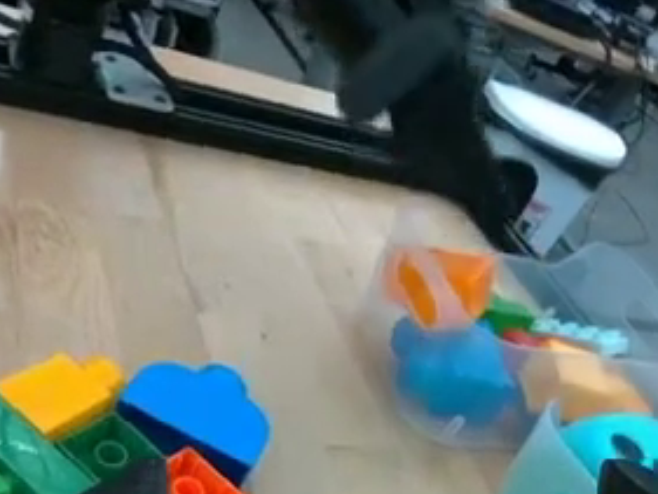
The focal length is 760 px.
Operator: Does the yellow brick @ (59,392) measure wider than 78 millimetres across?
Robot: No.
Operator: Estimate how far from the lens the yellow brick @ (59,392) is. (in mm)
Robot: 300 millimetres.
